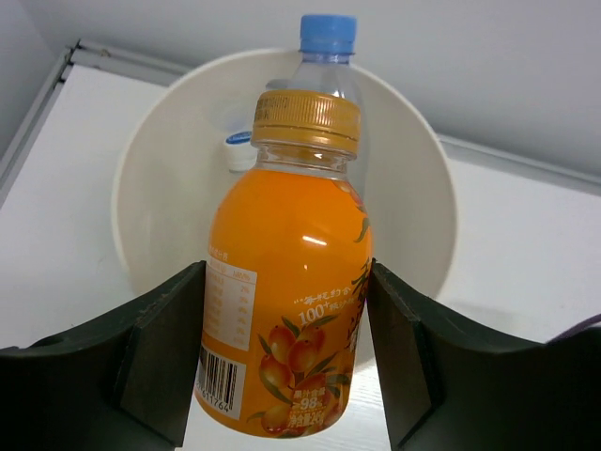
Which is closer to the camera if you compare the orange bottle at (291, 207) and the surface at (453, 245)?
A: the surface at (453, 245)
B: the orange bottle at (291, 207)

B

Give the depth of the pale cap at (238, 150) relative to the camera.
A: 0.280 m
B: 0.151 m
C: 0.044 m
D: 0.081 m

A

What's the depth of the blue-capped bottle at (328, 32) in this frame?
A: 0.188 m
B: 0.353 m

A

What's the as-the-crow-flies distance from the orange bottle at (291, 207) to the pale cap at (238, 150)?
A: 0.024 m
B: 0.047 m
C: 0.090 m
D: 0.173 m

D

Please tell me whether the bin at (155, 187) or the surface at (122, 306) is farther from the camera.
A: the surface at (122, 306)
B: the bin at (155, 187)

B

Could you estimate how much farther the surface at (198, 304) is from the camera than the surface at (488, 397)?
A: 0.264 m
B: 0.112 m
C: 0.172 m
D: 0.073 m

D

